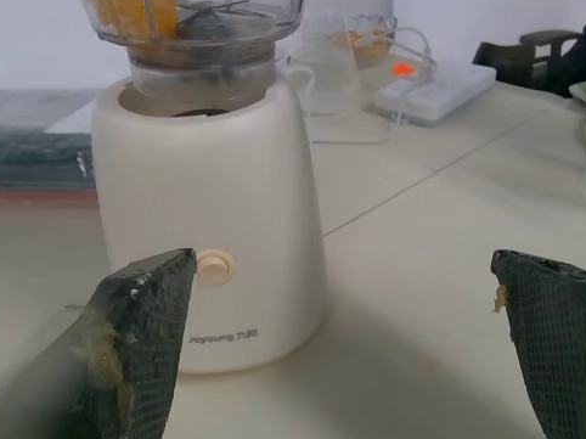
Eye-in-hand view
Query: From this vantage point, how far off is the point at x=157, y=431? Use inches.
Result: 2.9 inches
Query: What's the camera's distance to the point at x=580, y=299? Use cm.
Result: 7.1 centimeters
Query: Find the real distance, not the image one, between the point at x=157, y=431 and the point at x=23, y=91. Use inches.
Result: 23.6 inches
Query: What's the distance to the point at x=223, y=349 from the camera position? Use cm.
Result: 26.2 centimeters
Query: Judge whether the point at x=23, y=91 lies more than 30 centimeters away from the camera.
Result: yes
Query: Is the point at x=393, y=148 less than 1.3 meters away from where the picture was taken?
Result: yes
